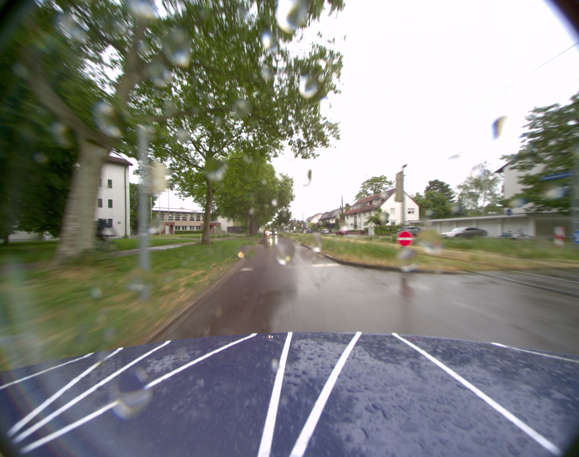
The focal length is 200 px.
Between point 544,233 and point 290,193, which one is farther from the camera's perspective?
point 290,193

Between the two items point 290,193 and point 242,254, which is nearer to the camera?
point 242,254

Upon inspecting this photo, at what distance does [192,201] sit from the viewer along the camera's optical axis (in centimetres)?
3597

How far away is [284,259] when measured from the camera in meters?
11.2

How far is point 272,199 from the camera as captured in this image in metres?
34.4

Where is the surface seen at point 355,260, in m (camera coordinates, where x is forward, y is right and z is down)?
(8.55, 2.73, 1.27)

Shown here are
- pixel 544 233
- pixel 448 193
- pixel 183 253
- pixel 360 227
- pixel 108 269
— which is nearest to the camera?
pixel 108 269

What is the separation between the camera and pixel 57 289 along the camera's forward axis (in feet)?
15.4

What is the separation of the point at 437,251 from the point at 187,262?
1457cm

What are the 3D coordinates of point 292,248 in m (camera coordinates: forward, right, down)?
(17.66, 0.13, 1.49)

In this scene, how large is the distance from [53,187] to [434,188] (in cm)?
9880

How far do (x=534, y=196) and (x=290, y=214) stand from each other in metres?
34.2

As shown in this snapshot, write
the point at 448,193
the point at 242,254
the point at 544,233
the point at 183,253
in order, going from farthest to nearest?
the point at 448,193 > the point at 544,233 > the point at 242,254 > the point at 183,253

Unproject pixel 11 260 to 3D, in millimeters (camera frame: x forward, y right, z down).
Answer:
(8105, -11109, 1206)

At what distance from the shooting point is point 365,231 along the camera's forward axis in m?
46.1

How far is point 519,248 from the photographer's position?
35.8ft

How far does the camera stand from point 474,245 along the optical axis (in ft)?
40.2

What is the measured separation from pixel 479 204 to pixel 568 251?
41.9 metres

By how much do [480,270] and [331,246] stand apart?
23.1 ft

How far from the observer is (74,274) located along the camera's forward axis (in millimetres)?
5455

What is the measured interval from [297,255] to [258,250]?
201 inches

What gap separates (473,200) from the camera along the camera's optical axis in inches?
1593

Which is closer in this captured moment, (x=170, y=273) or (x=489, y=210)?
(x=170, y=273)
